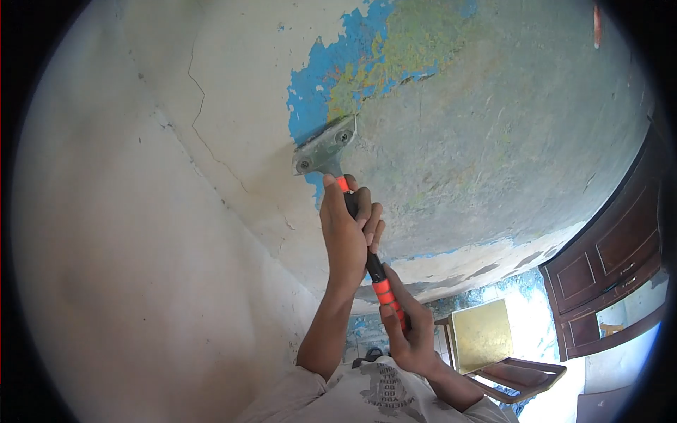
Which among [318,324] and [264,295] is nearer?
[318,324]

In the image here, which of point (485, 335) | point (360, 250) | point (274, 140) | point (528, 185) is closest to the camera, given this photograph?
point (360, 250)

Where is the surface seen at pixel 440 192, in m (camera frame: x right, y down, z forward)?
(0.194, -0.054, 0.404)

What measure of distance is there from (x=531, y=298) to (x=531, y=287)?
101mm

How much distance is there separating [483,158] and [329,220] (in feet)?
1.009

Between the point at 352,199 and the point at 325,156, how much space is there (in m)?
0.062

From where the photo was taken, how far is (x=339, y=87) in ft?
0.734

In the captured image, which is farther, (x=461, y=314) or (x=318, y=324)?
(x=461, y=314)

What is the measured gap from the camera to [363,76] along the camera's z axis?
8.38 inches

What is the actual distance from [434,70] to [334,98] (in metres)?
0.132

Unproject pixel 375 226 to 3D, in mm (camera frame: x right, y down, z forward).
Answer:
(39, 8, 263)

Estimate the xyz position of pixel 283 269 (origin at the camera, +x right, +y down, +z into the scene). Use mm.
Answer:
(-187, 156, 646)

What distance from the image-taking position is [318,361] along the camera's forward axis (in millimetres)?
312

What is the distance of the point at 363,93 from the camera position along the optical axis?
0.230m

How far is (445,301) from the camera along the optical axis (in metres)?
1.485

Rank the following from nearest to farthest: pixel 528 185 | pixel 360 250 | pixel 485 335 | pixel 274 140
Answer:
pixel 360 250
pixel 274 140
pixel 528 185
pixel 485 335

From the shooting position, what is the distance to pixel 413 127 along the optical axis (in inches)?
10.90

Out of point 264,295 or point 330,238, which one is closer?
point 330,238

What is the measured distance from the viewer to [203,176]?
30.2cm

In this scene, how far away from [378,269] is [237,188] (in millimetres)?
265

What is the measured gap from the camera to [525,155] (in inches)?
12.72

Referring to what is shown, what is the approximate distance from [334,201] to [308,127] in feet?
0.361

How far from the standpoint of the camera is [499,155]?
1.064ft
